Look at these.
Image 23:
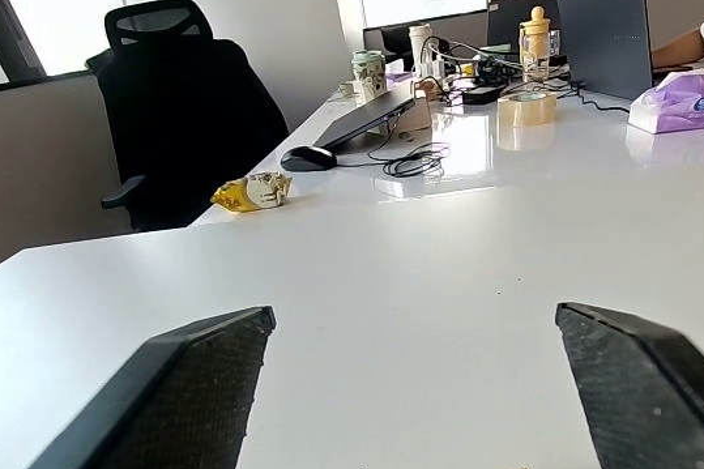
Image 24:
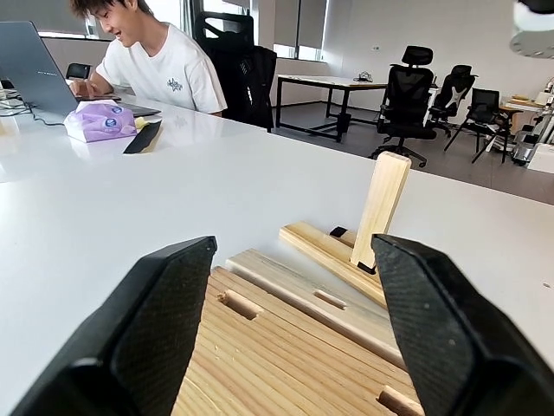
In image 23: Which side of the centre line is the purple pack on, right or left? right
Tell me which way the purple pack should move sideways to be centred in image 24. right
